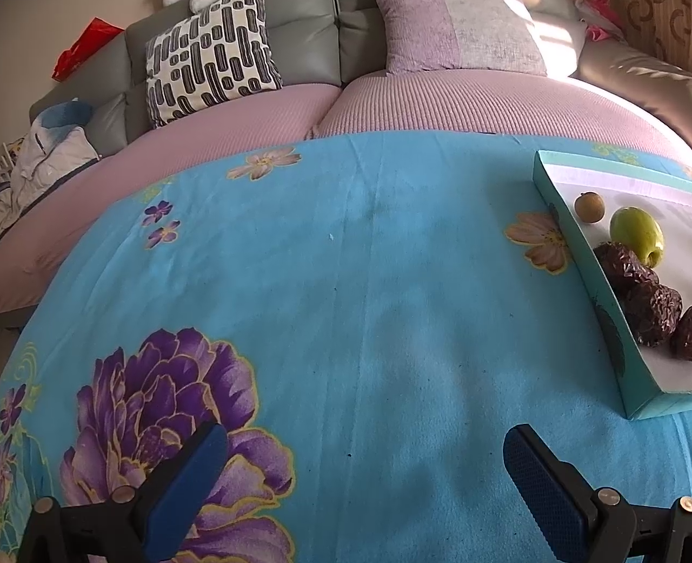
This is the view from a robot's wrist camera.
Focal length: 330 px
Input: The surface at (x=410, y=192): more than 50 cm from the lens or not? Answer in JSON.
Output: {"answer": false}
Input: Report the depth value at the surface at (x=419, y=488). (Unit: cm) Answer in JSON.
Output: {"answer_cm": 11.5}
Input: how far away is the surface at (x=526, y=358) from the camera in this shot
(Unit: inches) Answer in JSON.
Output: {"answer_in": 5.8}
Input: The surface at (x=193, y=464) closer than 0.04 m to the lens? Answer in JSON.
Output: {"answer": false}
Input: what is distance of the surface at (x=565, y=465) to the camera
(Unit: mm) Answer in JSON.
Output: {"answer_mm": 66}
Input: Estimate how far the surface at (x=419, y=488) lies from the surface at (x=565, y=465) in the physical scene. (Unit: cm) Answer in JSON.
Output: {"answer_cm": 6.7}
